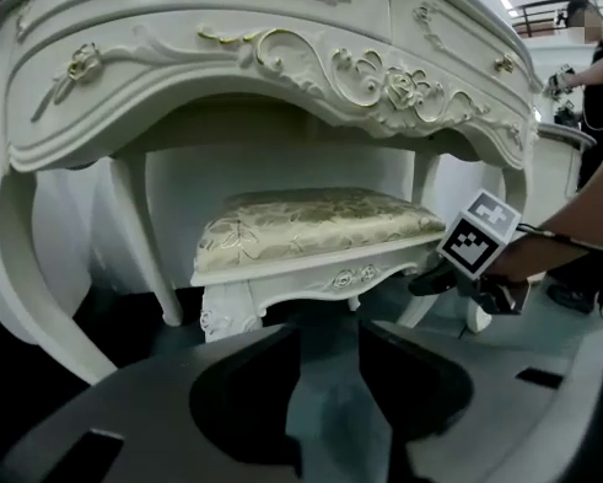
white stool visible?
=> yes
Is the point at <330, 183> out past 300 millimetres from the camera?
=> yes
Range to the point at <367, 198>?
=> 275 millimetres
